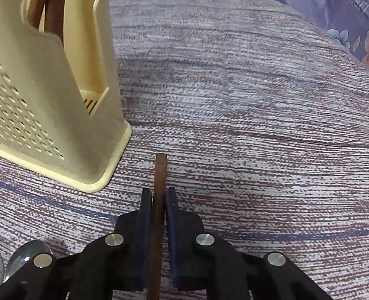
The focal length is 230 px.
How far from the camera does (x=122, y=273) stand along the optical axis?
6.2 cm

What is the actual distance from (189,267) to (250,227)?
0.251ft

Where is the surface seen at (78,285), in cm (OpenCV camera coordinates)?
(-2.7, 3.8, 5.0)

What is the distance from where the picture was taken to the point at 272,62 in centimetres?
22.8

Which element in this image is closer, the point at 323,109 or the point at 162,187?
the point at 162,187

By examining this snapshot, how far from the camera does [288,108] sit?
0.188m

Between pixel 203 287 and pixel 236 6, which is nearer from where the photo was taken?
pixel 203 287

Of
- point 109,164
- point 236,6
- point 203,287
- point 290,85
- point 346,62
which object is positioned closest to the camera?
point 203,287

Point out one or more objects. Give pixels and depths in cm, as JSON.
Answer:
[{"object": "brown chopstick", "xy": [160, 172], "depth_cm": 14.3}]

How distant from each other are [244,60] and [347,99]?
12.3 centimetres

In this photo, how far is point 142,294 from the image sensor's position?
107mm

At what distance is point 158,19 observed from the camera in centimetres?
28.2

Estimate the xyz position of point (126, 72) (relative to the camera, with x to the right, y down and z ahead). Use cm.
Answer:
(-5.6, -7.6, 21.2)

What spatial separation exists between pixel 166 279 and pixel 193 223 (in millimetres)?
51

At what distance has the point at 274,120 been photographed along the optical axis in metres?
0.180

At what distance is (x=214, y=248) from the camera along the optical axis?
71 mm

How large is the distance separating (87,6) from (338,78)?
10.54 inches

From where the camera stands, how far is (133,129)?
0.172 meters
